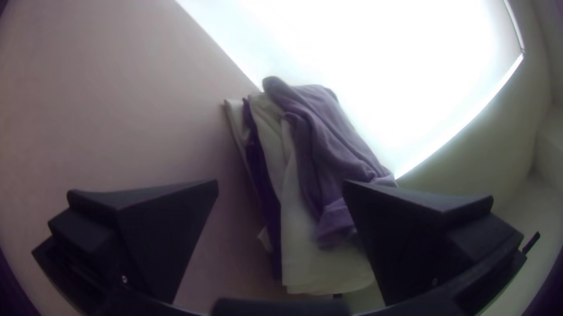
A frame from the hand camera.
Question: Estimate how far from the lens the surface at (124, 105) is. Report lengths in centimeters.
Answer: about 17.6cm

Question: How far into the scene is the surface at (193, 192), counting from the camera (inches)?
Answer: about 3.2in

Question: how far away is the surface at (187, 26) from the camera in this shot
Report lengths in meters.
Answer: about 0.423m

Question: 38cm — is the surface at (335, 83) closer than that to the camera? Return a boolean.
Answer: false

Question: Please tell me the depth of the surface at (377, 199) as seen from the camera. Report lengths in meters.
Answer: about 0.071m

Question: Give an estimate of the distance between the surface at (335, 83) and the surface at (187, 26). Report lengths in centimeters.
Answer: about 48.9cm

